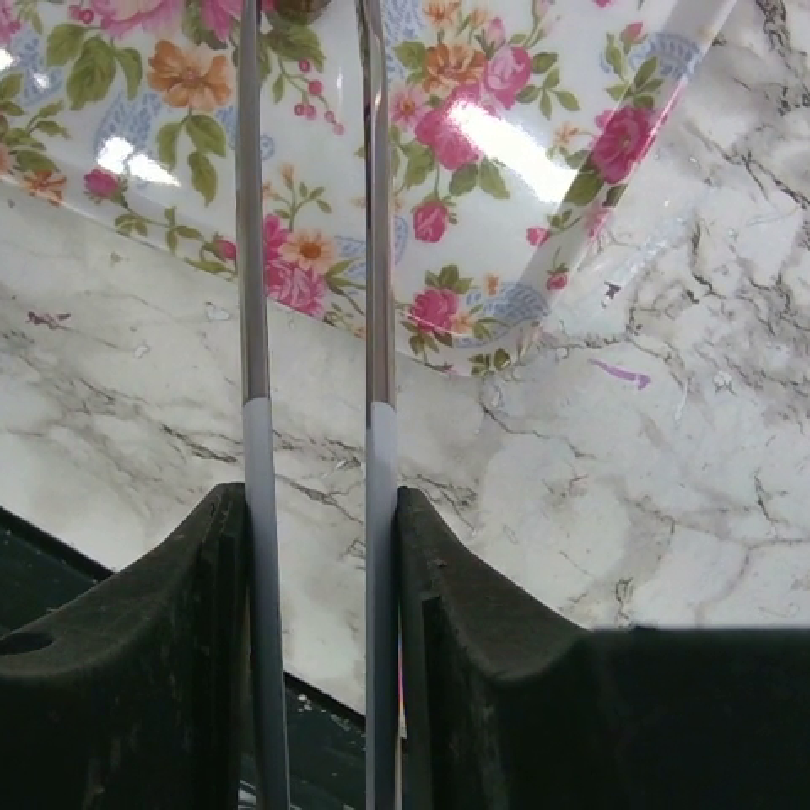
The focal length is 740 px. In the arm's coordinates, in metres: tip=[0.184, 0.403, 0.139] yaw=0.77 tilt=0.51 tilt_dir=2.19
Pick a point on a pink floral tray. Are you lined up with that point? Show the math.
Pink floral tray: at (71, 93)
Going straight down, the gripper lands at: (311, 339)
Error right in the picture ~ -0.071 m
Error up in the picture ~ 0.082 m
Picture right, in the arm's axes = (cos(yaw), sin(yaw)) = (cos(0.77), sin(0.77)) = (0.718, 0.696)
Picture up, in the arm's axes = (-sin(yaw), cos(yaw)) = (-0.696, 0.718)
Move = error right * picture right + error up * picture up = -0.071 * (0.718, 0.696) + 0.082 * (-0.696, 0.718) = (-0.108, 0.009) m
New position = tip + move = (0.184, 0.403) + (-0.108, 0.009) = (0.076, 0.412) m
Length of the move = sqrt((-0.108)**2 + 0.009**2) = 0.108 m
Lined up (within 0.02 m)? 0.108 >= 0.02, so no
